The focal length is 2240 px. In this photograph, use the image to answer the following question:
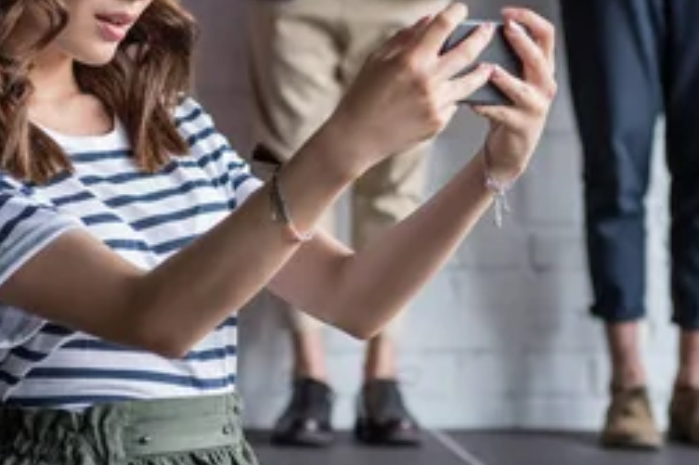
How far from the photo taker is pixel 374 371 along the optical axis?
14.7 ft

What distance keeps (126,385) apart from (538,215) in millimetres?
3029

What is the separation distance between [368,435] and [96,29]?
8.76 feet

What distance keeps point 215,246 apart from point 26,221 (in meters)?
0.19

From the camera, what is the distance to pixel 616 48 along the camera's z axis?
441 centimetres

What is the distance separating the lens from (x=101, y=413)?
1750 millimetres

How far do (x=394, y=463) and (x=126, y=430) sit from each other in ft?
8.02

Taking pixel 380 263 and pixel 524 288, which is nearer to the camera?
pixel 380 263

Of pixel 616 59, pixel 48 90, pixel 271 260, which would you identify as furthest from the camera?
pixel 616 59

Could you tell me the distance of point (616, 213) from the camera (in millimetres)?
4424

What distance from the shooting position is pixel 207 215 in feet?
6.25

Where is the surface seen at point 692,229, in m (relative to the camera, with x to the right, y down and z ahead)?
(0.68, -0.01, 4.45)

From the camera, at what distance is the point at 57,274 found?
1687 millimetres

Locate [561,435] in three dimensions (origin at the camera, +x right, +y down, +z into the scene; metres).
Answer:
(0.43, 0.42, 4.63)

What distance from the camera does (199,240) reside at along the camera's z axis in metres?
1.63

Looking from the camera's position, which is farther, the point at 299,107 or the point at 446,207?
the point at 299,107

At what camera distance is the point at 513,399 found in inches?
187

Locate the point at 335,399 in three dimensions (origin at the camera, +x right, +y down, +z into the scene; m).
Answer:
(-0.03, 0.34, 4.64)

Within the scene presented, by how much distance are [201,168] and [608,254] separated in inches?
101

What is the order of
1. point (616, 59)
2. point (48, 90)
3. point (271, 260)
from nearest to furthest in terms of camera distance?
point (271, 260) → point (48, 90) → point (616, 59)

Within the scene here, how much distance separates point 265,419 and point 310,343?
292 mm

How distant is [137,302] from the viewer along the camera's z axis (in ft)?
5.40
